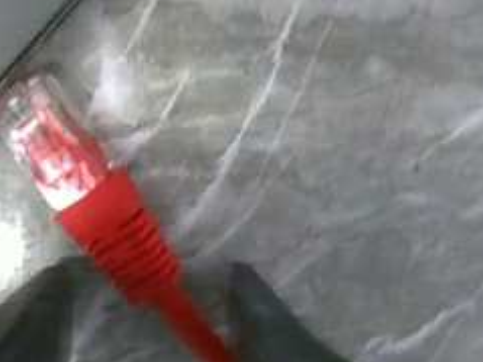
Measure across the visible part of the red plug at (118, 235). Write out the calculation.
True span ~ 1.3 cm
Endpoints: (89, 255), (150, 215)
Apparent span = sqrt((150 - 89)**2 + (255 - 215)**2) = 73 px
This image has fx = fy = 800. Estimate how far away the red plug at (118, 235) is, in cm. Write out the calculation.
Distance = focal length * true span / apparent span = 800 * 1.3 / 73 = 14.2 cm
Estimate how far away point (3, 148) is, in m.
0.144
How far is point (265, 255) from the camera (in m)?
0.150
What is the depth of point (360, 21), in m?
0.138
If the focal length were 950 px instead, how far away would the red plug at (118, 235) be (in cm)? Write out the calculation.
Distance = focal length * true span / apparent span = 950 * 1.3 / 73 = 16.9 cm
